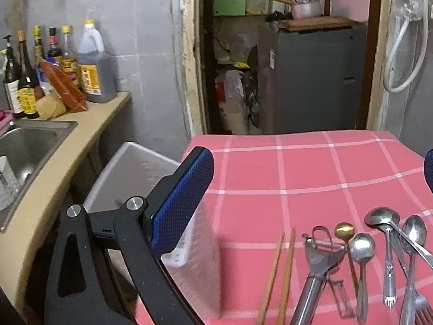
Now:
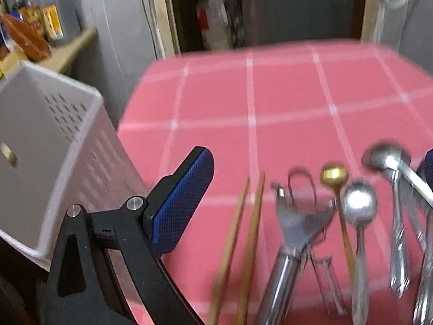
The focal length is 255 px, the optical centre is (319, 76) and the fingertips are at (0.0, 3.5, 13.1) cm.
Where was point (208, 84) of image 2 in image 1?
[246, 162]
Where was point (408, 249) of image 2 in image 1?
[396, 276]
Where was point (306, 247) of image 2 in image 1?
[326, 273]
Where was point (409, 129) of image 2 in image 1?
[401, 199]
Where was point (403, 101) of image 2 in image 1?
[398, 178]
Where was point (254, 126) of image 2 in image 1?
[285, 196]
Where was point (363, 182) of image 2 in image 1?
[365, 235]
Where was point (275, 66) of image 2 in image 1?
[299, 150]
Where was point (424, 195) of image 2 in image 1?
[409, 240]
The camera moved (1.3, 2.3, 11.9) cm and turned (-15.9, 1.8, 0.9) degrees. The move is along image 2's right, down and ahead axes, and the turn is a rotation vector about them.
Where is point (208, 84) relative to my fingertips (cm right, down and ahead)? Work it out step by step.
Same point in image 1: (246, 162)
Lens distortion: too large to triangulate
Depth by eye ≈ 34.0 cm
Right of the camera ≈ -16.0 cm
Down from the camera ≈ 1.1 cm
Offset = (right, down, depth) − fingertips = (-16.0, 1.1, 34.0) − (0.0, 3.5, 13.1) = (-16.0, -2.4, 20.9) cm
If I closed now, would that point be between the fingertips? no
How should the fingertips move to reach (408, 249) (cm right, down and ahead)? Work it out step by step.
Same point in image 1: (396, 276)
Lens distortion: too large to triangulate
Depth by eye ≈ 17.3 cm
Right of the camera ≈ 7.6 cm
Down from the camera ≈ 14.8 cm
Offset = (right, down, depth) − fingertips = (7.6, 14.8, 17.3) − (0.0, 3.5, 13.1) = (7.6, 11.3, 4.2) cm
If I closed now, would that point be between the fingertips? no
